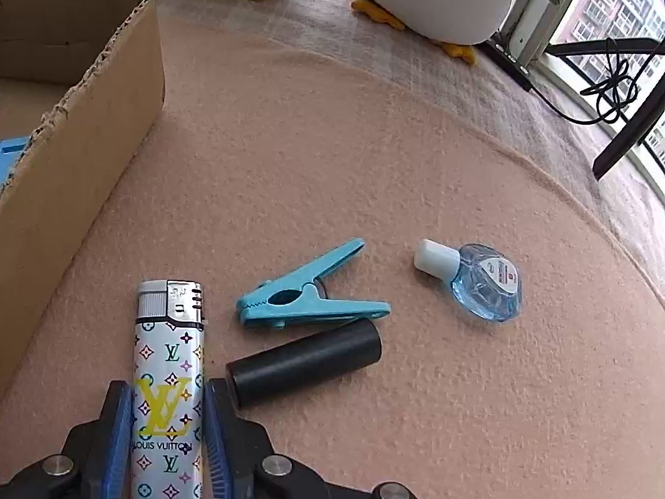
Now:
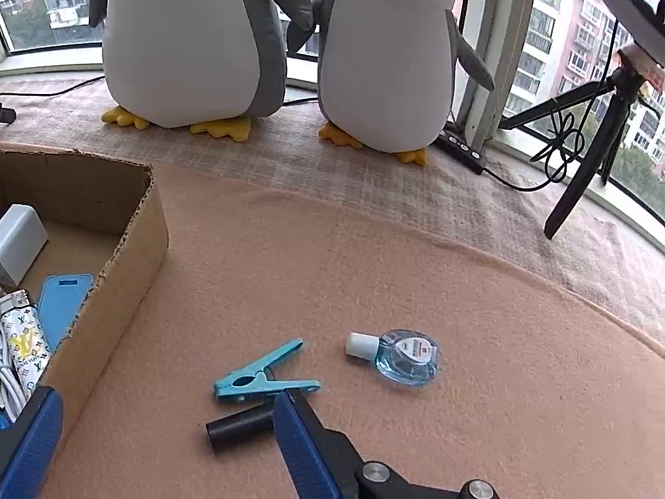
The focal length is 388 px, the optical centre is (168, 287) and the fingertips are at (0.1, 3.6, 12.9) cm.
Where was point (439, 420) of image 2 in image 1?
[515, 371]
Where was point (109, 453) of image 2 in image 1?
[74, 405]
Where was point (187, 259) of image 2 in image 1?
[191, 120]
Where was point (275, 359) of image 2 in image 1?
[328, 267]
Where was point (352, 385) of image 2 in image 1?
[423, 313]
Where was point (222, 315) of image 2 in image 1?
[243, 197]
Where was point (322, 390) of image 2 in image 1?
[388, 318]
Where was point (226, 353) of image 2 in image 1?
[251, 253]
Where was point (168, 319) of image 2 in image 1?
[162, 198]
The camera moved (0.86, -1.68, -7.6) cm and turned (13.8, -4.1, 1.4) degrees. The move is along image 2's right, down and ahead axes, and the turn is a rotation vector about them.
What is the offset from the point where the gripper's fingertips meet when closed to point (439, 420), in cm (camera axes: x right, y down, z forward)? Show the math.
In image 1: (515, 371)
Lens distortion: too large to triangulate
Depth by eye ≈ 17.0 cm
Right of the camera ≈ 15.4 cm
Down from the camera ≈ 7.6 cm
From the fingertips = (right, down, depth) - fingertips = (15.4, 7.6, 17.0) - (0.1, 3.6, 12.9) = (15.3, 4.0, 4.1) cm
Between the fingers? no
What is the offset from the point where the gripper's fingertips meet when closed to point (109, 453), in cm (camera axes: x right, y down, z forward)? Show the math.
In image 1: (74, 405)
Lens distortion: too large to triangulate
Depth by eye ≈ 18.9 cm
Right of the camera ≈ -3.1 cm
Down from the camera ≈ 8.7 cm
From the fingertips = (right, down, depth) - fingertips = (-3.1, 8.7, 18.9) - (0.1, 3.6, 12.9) = (-3.2, 5.1, 6.0) cm
Between the fingers? no
